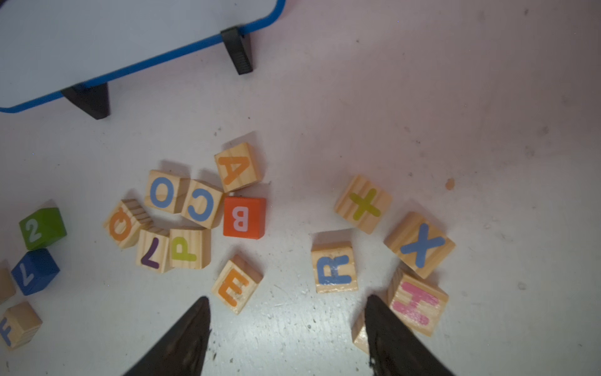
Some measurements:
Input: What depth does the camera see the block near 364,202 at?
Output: 14.9 cm
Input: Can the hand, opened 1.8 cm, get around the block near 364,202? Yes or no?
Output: no
